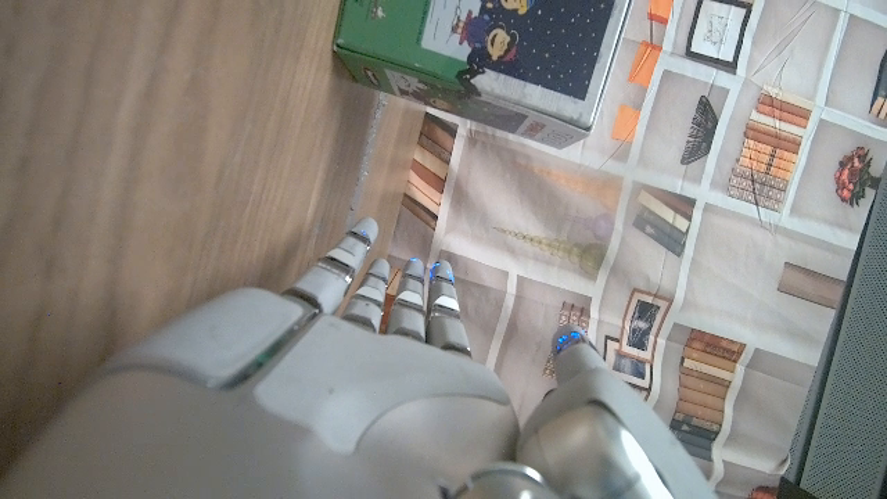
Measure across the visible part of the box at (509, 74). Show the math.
Real span ≈ 15.4 cm
Opposite edges: (352, 74), (609, 74)
Span in the image = 609 − 352 = 257 px
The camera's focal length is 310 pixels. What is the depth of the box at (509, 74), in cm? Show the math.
Depth = focal length × real span / span in the image = 310 × 15.4 / 257 = 18.6 cm
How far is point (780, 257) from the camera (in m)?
0.56
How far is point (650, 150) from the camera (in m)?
0.55
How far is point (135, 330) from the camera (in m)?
0.10
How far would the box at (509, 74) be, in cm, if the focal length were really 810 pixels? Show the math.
Depth = focal length × real span / span in the image = 810 × 15.4 / 257 = 48.5 cm
